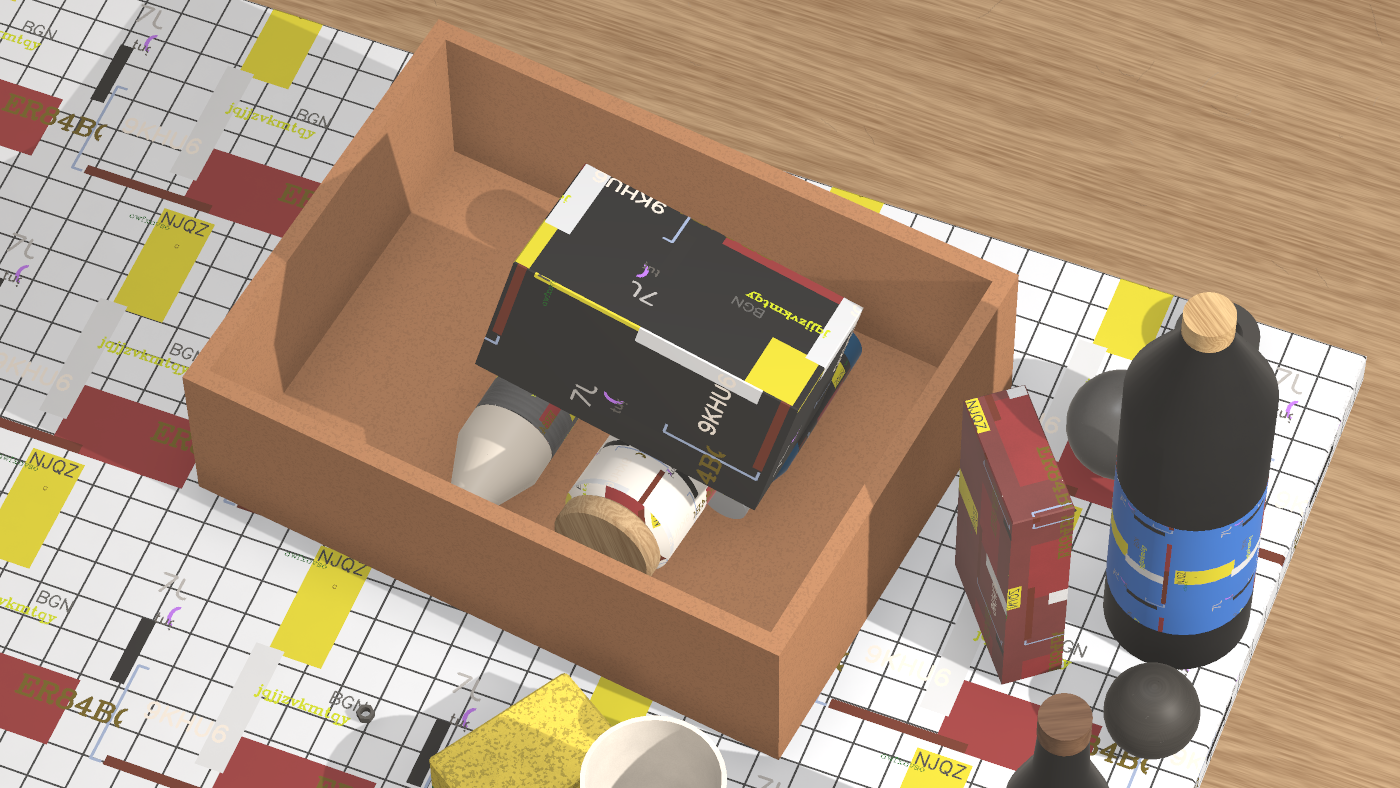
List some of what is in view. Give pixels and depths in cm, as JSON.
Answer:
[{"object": "box", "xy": [668, 335], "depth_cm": 332.5}, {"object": "ball", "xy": [1152, 710], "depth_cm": 335.9}]

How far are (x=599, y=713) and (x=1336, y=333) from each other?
1.328 m

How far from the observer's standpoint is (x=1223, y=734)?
436.3 cm

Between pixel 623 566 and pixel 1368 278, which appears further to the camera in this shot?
pixel 1368 278

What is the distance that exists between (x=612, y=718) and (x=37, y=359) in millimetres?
439

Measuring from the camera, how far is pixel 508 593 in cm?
341.5

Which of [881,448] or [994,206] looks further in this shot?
[994,206]

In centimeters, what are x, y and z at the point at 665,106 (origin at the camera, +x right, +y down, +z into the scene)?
(-2.8, -23.3, 469.0)

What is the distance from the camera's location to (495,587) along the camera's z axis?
3.417m

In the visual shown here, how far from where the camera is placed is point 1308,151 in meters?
4.659

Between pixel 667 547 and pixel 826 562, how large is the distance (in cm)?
10.9

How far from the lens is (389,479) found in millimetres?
3379

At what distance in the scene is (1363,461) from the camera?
4496mm

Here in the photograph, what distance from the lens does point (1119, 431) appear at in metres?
3.299

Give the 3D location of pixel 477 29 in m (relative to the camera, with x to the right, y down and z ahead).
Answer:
(-0.182, -0.298, 4.734)

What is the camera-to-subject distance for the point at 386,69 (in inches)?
145.04

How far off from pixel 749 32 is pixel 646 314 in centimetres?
142.2
